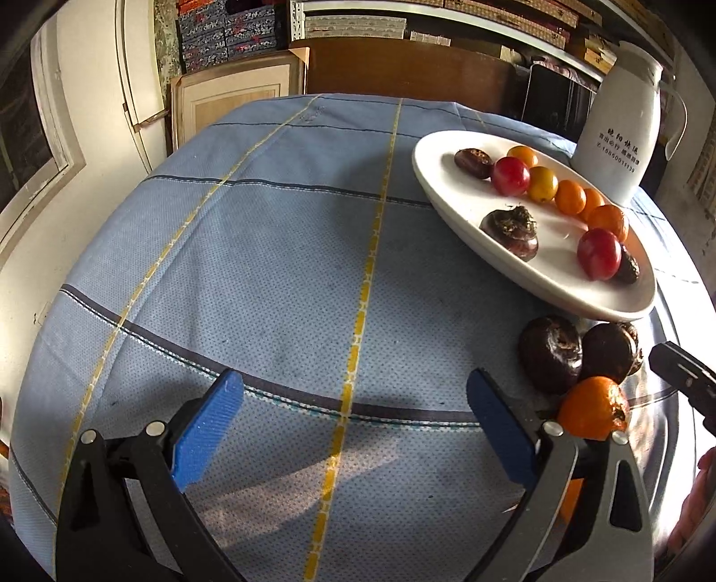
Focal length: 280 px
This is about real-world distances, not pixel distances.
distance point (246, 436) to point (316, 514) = 0.047 meters
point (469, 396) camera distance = 0.107 meters
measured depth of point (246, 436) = 0.107 meters
